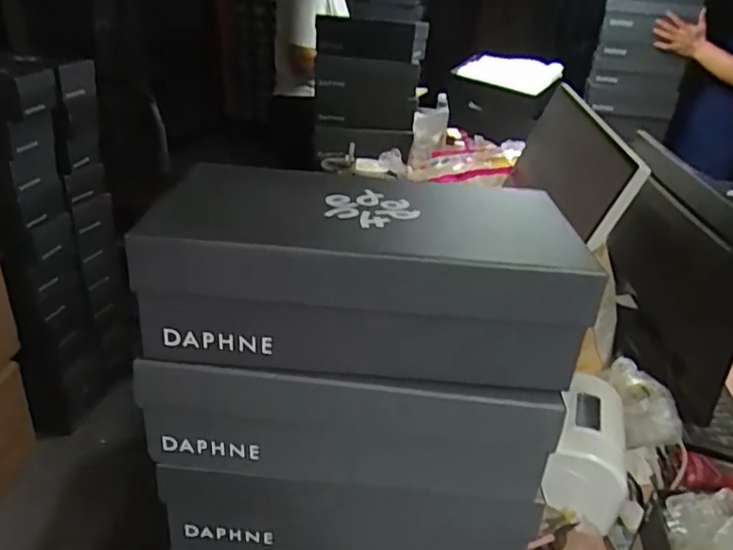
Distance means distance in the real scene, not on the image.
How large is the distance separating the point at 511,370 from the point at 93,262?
1.458m

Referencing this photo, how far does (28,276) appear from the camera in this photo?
57.30 inches

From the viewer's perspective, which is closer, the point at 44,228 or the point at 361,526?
the point at 361,526

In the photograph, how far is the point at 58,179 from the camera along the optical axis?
1.386 metres

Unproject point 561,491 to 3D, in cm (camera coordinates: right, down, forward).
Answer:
(24.5, 27.3, 75.7)

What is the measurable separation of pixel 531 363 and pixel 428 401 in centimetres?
7.5

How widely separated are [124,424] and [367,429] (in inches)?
63.84

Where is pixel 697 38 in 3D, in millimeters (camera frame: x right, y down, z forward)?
(1202, -858, 2192)

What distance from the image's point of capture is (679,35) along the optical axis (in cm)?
223.2

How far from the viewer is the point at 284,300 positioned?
15.14 inches

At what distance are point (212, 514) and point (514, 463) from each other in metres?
0.246

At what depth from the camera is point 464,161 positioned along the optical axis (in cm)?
152.9

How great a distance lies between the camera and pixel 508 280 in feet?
1.239

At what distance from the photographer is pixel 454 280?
377 millimetres

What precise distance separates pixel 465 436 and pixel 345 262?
6.46 inches

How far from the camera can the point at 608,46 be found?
2379 millimetres

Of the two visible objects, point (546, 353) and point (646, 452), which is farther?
point (646, 452)

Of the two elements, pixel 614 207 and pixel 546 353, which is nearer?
pixel 546 353

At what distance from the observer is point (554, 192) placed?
1.518 metres

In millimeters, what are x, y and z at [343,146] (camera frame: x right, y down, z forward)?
(-71, -401, 1876)

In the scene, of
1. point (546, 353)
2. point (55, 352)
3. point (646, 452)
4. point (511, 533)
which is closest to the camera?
point (546, 353)

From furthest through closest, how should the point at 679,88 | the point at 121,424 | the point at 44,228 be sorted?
the point at 679,88
the point at 121,424
the point at 44,228

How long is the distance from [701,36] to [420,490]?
2.396m
